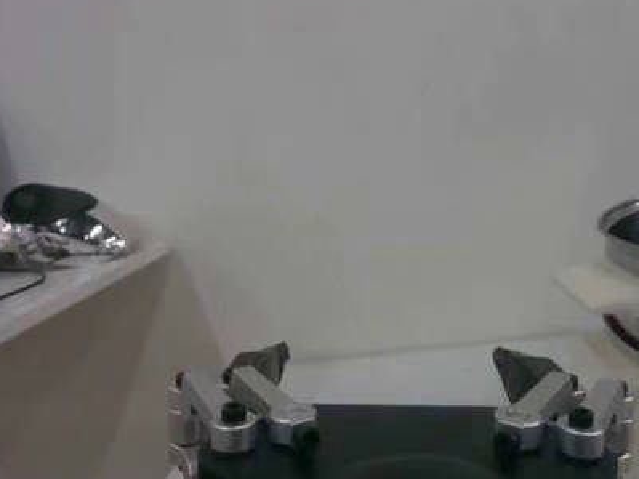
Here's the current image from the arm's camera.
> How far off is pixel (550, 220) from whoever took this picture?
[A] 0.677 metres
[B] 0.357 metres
A
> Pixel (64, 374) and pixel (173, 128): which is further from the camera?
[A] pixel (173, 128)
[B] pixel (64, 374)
B
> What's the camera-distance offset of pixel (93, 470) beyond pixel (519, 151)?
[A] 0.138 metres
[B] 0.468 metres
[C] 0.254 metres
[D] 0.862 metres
C
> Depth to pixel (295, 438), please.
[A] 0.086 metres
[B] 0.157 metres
B
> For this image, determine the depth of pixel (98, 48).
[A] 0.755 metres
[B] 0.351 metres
A
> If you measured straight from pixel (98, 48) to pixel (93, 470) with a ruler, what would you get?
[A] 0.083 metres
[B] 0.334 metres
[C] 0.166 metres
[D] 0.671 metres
D
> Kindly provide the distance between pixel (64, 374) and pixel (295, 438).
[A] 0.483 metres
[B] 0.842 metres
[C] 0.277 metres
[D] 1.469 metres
B
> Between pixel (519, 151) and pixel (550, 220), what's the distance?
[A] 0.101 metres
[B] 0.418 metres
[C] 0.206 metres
A
